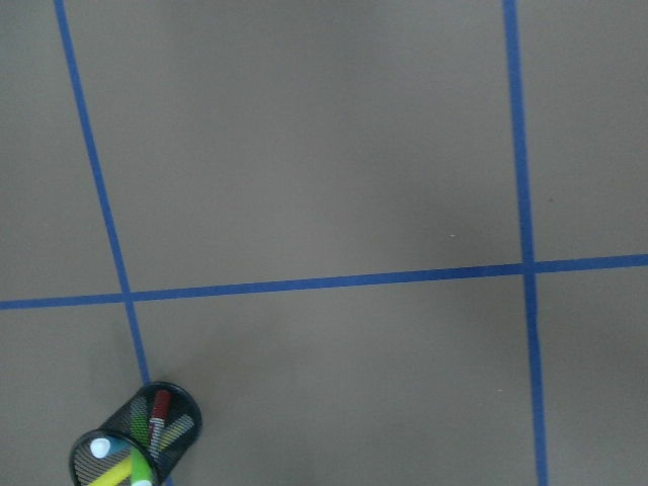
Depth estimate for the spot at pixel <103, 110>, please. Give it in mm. Its depth is about 457 mm.
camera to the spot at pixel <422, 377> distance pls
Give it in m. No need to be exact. About 0.44 m.
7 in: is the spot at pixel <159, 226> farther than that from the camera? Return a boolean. true
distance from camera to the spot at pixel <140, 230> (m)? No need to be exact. I'd say 0.47 m.
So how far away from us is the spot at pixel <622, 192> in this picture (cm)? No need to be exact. It's 38 cm away.
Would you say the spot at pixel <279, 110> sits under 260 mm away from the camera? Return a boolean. false
